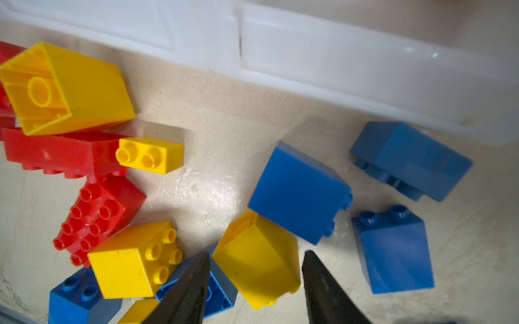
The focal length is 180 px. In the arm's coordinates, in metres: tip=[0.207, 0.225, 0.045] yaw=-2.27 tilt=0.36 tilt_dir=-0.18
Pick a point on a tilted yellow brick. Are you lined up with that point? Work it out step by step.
Tilted yellow brick: at (257, 263)
Spot straight below the gripper: (256, 257)
Offset right in the image: about 0.001 m
Offset up in the image: about -0.004 m
Image right, in the arm's axes = (cos(yaw), sin(yaw)) = (cos(-2.27), sin(-2.27)) = (-0.644, -0.765)
Image up, in the arm's axes = (-sin(yaw), cos(yaw)) = (0.765, -0.644)
Move = offset right * image right + offset up * image up = 0.001 * (-0.644, -0.765) + (-0.004) * (0.765, -0.644) = (-0.004, 0.002) m
Target = tip + move = (0.207, 0.225) + (-0.004, 0.002) = (0.203, 0.227) m
Length of the move = sqrt((-0.004)^2 + 0.002^2) = 0.004 m
Lined up (within 0.02 m)? 0.004 < 0.02, so yes
